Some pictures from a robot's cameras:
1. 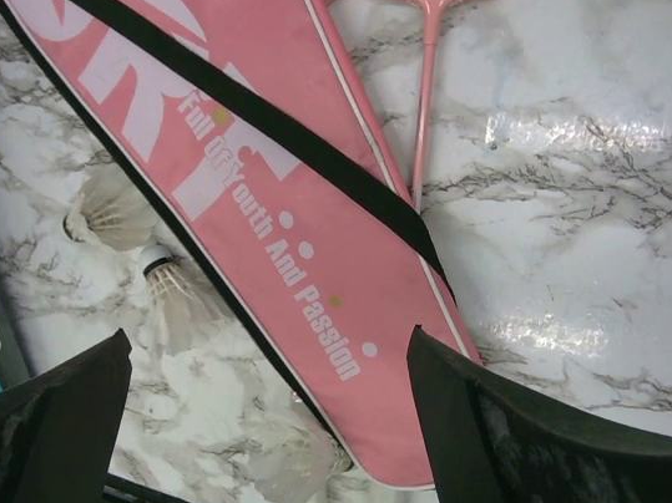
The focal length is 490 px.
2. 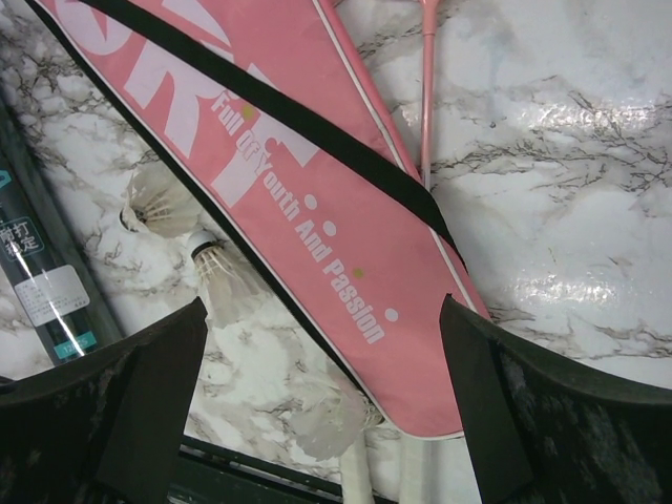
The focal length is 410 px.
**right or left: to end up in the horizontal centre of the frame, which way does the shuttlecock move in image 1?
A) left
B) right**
B

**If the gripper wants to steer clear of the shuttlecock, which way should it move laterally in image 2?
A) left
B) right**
B

